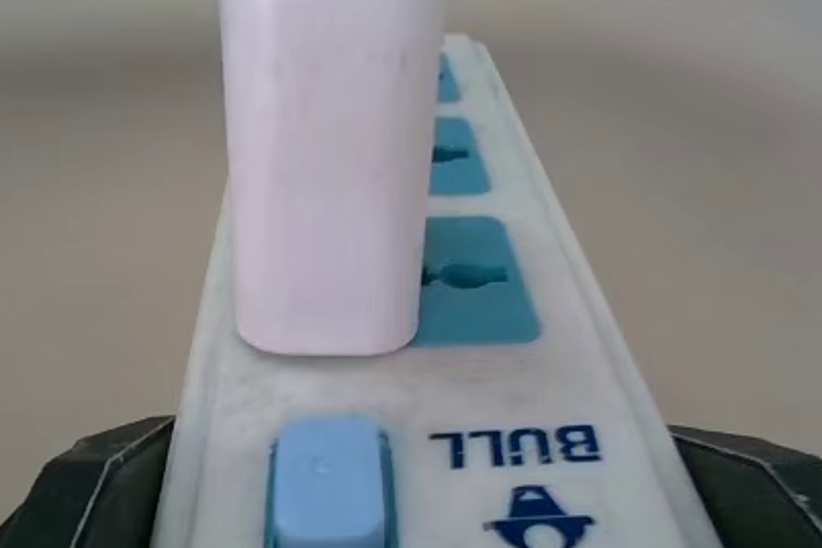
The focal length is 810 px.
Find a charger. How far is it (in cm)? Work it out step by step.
Position in the image: (326, 115)
Opposite edges: (226, 117), (434, 123)
Size in pixels = √((434 - 226)² + (123 - 117)²) = 208 px
Physical size ≈ 2.1 cm
Distance from the camera = focal length × physical size / size in pixels = 810 × 2.1 / 208 = 8.2 cm
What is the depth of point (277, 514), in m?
0.072
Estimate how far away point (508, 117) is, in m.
0.152
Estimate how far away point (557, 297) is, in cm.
10.4
